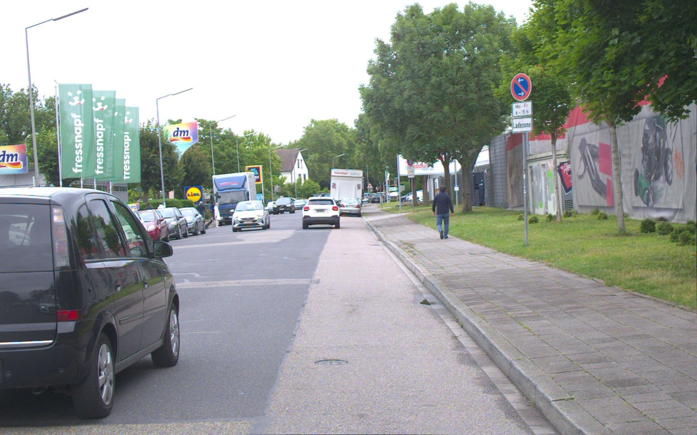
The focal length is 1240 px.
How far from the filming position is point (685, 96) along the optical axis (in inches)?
625

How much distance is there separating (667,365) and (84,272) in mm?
4511

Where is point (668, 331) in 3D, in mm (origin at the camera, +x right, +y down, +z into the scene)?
(2997, 1094, 11576)

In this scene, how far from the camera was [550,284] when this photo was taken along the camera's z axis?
17.8 m

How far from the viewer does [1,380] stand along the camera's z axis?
25.2ft

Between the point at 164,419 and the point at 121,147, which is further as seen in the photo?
the point at 121,147

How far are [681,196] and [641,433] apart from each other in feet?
89.8

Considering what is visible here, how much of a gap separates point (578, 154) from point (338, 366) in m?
37.6

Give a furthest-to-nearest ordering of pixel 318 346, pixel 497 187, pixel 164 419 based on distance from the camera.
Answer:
pixel 497 187
pixel 318 346
pixel 164 419

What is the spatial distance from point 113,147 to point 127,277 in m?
47.8

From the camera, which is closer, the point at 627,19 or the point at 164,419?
the point at 164,419

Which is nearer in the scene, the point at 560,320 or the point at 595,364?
the point at 595,364

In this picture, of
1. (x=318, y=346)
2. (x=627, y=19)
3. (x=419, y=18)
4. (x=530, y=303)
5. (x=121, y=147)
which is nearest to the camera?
(x=318, y=346)

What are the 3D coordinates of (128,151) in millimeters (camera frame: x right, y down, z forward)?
(-10320, -2915, 59009)

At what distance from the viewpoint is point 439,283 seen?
20.4 metres

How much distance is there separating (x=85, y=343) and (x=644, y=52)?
1092 centimetres

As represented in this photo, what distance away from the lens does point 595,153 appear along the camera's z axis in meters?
44.8

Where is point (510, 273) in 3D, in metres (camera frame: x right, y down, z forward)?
(2.76, 1.00, 20.82)

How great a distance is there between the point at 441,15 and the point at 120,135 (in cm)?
1655

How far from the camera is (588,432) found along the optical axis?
7.44 metres

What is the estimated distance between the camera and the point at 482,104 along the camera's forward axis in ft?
188

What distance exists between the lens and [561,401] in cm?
845

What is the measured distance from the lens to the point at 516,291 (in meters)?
17.2
